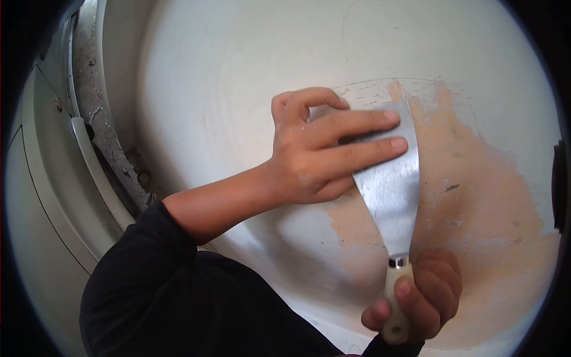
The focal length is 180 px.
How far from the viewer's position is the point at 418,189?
11.0 centimetres

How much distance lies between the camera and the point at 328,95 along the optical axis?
13.5 cm

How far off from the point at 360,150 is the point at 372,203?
0.043 metres

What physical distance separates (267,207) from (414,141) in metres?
0.171

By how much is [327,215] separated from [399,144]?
0.175m

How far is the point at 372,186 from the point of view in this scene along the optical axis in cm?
13.5

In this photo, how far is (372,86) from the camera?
0.410 feet

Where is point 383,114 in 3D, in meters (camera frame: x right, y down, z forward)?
(0.074, -0.055, 0.118)

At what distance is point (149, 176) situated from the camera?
1.111 metres

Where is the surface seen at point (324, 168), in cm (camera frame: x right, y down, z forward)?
(2.9, -1.4, 13.7)

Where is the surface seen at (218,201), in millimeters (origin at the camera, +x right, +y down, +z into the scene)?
(-88, 20, 227)

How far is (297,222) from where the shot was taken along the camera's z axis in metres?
0.336

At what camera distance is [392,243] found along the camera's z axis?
12.0 centimetres

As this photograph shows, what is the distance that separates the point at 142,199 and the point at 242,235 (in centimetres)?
107.6

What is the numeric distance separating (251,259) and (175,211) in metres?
0.569

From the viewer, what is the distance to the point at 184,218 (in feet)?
0.743

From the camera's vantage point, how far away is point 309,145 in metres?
0.142
